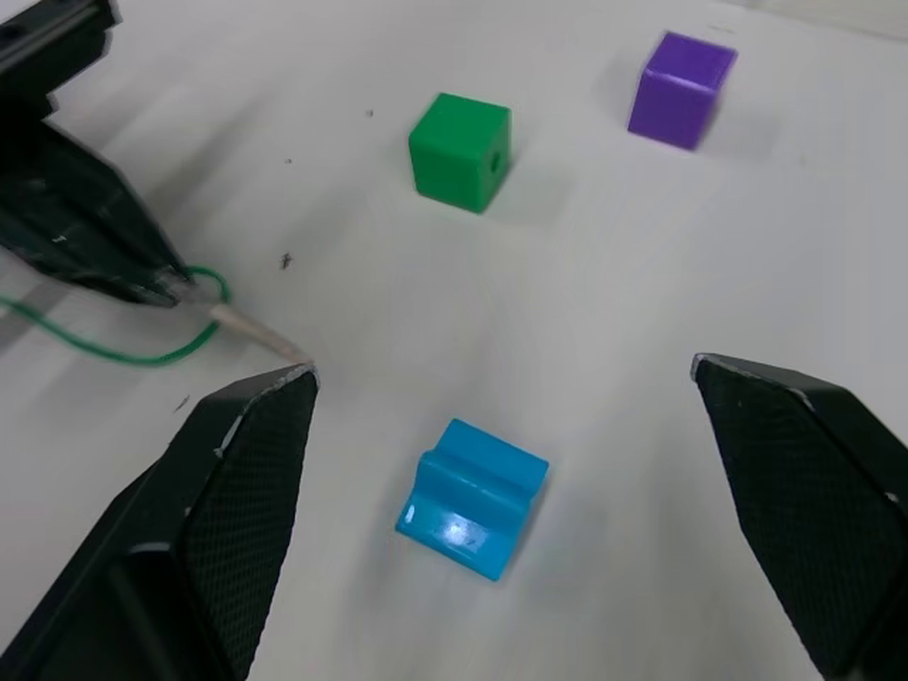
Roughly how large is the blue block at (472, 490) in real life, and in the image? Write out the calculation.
True span ≈ 3.4 cm
Edges: (443, 553), (497, 439)
Apparent span = √((497 − 443)² + (553 − 439)²) = 126 px
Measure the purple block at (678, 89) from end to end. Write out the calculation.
True span ≈ 3.0 cm
Edges: (642, 74), (714, 104)
Apparent span = √((714 − 642)² + (104 − 74)²) = 78 px
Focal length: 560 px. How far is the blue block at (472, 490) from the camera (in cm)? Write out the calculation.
Depth = focal length × true span ÷ apparent span = 560 × 3.4 ÷ 126 = 15.1 cm
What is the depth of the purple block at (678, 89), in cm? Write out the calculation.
Depth = focal length × true span ÷ apparent span = 560 × 3.0 ÷ 78 = 21.5 cm
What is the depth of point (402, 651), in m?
0.143
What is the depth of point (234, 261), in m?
0.214
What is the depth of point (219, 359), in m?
0.192
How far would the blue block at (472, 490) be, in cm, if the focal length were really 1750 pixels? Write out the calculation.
Depth = focal length × true span ÷ apparent span = 1750 × 3.4 ÷ 126 = 47.2 cm
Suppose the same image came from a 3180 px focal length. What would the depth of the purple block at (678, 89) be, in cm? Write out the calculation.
Depth = focal length × true span ÷ apparent span = 3180 × 3.0 ÷ 78 = 122.3 cm
